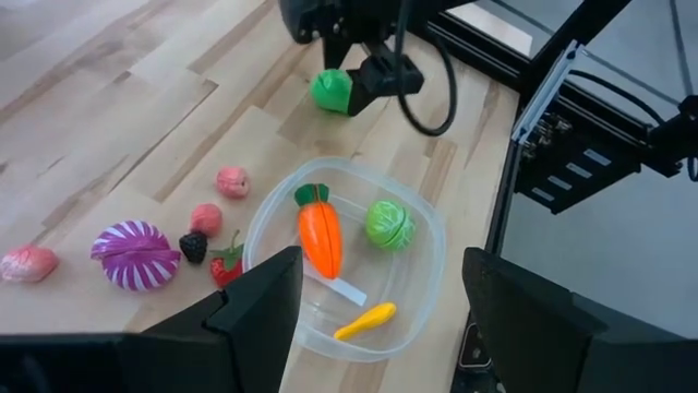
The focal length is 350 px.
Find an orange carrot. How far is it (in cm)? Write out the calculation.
Position in the image: (319, 217)
Endpoints: (314, 184), (325, 277)
Apparent size = √((325 − 314)² + (277 − 184)²) = 94 px
Real size ≈ 8.6 cm
Depth = focal length × real size / apparent size = 350 × 8.6 / 94 = 32.0 cm
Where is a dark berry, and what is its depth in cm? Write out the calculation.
Position in the image: (192, 241)
Endpoints: (193, 231), (193, 262)
Apparent size = 262 − 231 = 31 px
Real size ≈ 2.6 cm
Depth = focal length × real size / apparent size = 350 × 2.6 / 31 = 29.4 cm
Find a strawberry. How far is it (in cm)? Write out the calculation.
Position in the image: (226, 263)
Endpoints: (214, 258), (240, 259)
Apparent size = √((240 − 214)² + (259 − 258)²) = 26 px
Real size ≈ 2.1 cm
Depth = focal length × real size / apparent size = 350 × 2.1 / 26 = 28.3 cm
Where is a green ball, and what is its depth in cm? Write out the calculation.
Position in the image: (388, 218)
Endpoints: (365, 219), (413, 230)
Apparent size = √((413 − 365)² + (230 − 219)²) = 49 px
Real size ≈ 4.7 cm
Depth = focal length × real size / apparent size = 350 × 4.7 / 49 = 33.6 cm
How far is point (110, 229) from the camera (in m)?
0.268
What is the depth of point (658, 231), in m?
1.802
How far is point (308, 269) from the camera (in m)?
0.337
